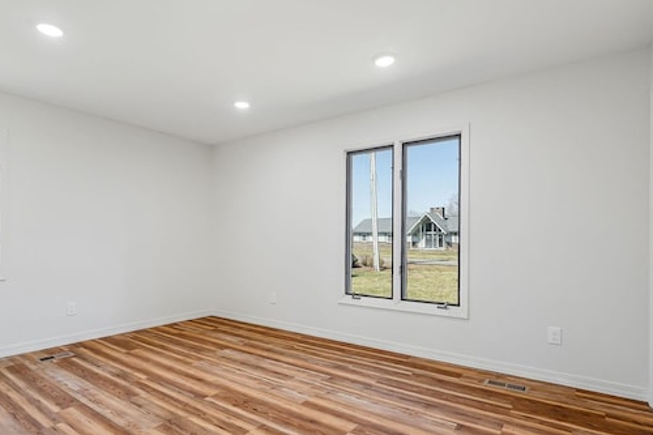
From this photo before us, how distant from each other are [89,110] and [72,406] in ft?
10.3

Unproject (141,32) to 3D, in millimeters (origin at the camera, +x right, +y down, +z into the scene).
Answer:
(-1269, -1263, 2685)

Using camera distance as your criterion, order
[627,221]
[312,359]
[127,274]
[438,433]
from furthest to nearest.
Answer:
[127,274], [312,359], [627,221], [438,433]

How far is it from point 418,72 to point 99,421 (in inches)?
137

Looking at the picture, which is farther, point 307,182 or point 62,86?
point 307,182

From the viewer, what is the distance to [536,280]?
11.0 feet

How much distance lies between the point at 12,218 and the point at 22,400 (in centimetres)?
192

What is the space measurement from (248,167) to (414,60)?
2848mm

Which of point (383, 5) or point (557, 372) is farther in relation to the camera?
point (557, 372)

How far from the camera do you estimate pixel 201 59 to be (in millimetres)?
3121

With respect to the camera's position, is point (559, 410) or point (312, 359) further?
point (312, 359)

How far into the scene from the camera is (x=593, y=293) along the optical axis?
3.13 metres

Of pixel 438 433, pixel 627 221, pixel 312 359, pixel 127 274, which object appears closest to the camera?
pixel 438 433

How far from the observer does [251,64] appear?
3.25 meters

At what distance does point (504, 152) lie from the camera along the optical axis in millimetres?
3555

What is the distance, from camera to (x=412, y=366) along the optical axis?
3.56m

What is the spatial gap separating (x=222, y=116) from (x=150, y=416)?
3232 mm

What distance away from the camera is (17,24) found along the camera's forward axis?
2.52m

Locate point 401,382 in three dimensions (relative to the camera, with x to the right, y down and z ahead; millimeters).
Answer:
(595, 1329, 3169)

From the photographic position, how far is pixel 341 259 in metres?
4.48

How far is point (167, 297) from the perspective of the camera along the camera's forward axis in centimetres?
509

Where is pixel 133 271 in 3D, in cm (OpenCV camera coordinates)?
(-241, 67, 472)

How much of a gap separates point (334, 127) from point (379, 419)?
10.4ft
